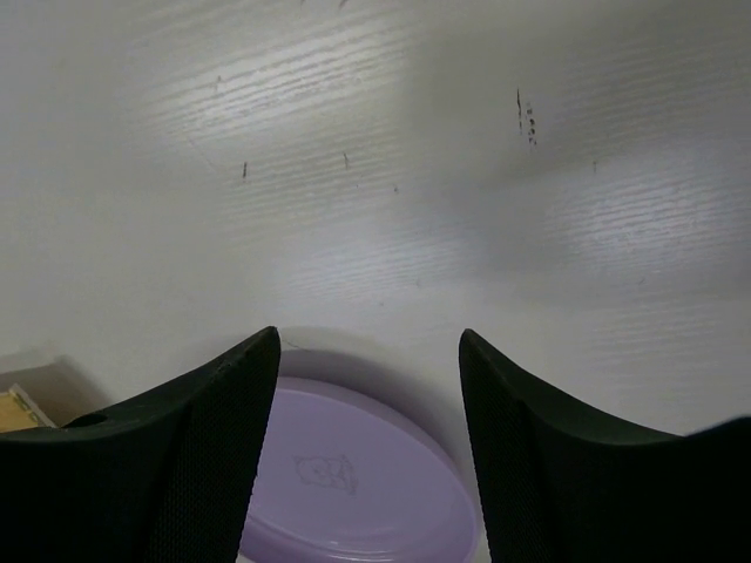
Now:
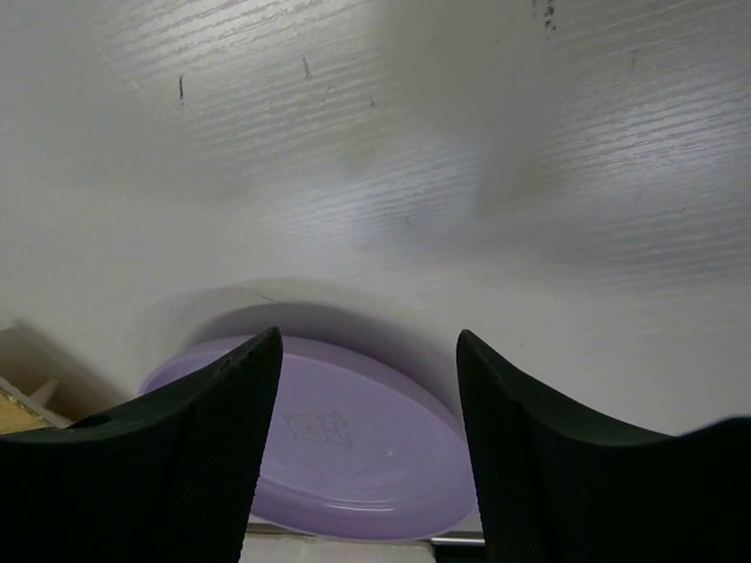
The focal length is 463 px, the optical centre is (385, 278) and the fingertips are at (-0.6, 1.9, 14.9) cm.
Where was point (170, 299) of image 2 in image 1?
[204, 343]
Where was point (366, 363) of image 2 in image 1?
[379, 406]
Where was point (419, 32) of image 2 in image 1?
[434, 141]
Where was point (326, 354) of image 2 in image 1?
[342, 395]
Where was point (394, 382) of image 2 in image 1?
[405, 427]
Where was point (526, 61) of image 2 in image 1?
[514, 165]
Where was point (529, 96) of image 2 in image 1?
[517, 191]
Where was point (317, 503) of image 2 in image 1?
[317, 553]
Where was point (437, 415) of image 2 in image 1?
[443, 462]
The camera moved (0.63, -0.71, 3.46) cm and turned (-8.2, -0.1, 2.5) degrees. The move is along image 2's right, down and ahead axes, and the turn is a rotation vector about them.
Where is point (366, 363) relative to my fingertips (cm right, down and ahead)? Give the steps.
In image 1: (379, 406)
Lens distortion: small
Without the rotation = (379, 406) rotated by (8.2, 0.1, -2.5) degrees = (384, 337)
Parallax in y = 337 - 363 = -26 px
Pixels from centre = 337 - 278 = 59 px
Depth = (focal length · move down - pixels from centre · move ahead) / parallax = (463 · (-0.71) - 59 · 3.46) / (-26) = (-328.73 - 204.14) / (-26) = -532.87 / (-26) = 20.5 cm
Right of the camera = (x - centre x) · depth / focal length = (366 - 385) · 20.5 / 463 = -0.8 cm
Down from the camera = (y - centre y) · depth / focal length = (363 - 278) · 20.5 / 463 = 3.8 cm
Offset = (right, down, depth) - fingertips = (-0.8, 3.8, 20.5) - (-0.6, 1.9, 14.9) = (-0.2, 1.9, 5.6) cm
Would the fingertips close on that exact spot? no
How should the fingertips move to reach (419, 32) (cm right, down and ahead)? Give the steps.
In image 1: (434, 141)
Lens distortion: small
Without the rotation = (434, 141) rotated by (8.2, 0.1, -2.5) degrees = (430, 63)
Parallax in y = 63 - 32 = 31 px
Pixels from centre = 63 - 278 = -215 px
Depth = (focal length · move down - pixels from centre · move ahead) / parallax = (463 · (-0.71) - (-215) · 3.46) / 31 = (-328.73 - (-743.9)) / 31 = 415.17 / 31 = 13.4 cm
Right of the camera = (x - centre x) · depth / focal length = (419 - 385) · 13.4 / 463 = 1.0 cm
Down from the camera = (y - centre y) · depth / focal length = (32 - 278) · 13.4 / 463 = -7.1 cm
Offset = (right, down, depth) - fingertips = (1.0, -7.1, 13.4) - (-0.6, 1.9, 14.9) = (1.6, -9.0, -1.5) cm
Would the fingertips close on that exact spot? no
